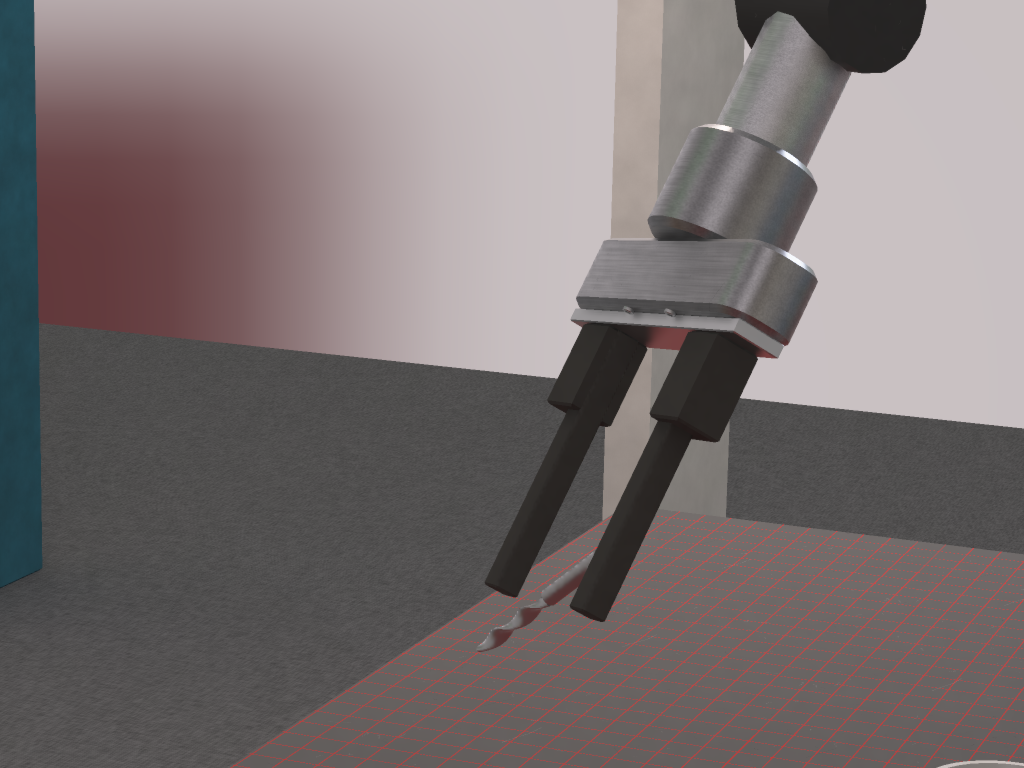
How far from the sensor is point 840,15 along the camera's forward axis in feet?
3.546

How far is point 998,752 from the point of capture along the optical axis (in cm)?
137.8

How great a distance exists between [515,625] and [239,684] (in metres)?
3.020

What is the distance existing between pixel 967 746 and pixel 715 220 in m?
0.426

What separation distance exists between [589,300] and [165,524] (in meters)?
3.847

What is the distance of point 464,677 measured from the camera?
4.841 ft

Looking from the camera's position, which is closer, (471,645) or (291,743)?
(291,743)

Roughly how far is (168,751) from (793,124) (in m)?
2.808

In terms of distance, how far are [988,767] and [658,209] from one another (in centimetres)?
26.7

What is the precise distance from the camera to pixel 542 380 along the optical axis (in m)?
6.165

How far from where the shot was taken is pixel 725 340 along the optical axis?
1.038 m

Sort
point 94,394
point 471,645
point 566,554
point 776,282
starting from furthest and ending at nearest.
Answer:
1. point 94,394
2. point 566,554
3. point 471,645
4. point 776,282

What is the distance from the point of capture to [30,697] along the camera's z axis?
13.042 ft

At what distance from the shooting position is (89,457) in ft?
17.649

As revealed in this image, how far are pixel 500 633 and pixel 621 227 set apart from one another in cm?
170.9

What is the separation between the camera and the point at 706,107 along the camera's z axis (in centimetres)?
286.5

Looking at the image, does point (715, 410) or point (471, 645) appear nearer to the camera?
point (715, 410)

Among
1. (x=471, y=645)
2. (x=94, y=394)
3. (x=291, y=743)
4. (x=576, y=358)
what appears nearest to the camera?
(x=576, y=358)

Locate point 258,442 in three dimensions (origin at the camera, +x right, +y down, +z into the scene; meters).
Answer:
(-0.505, 0.117, 5.531)

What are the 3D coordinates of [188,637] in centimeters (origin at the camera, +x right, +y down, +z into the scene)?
(-49.8, 39.0, 426.8)

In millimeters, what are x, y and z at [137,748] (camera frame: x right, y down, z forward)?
(-510, 496, 3777)

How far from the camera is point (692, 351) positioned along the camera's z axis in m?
1.046

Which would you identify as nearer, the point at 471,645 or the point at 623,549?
the point at 623,549
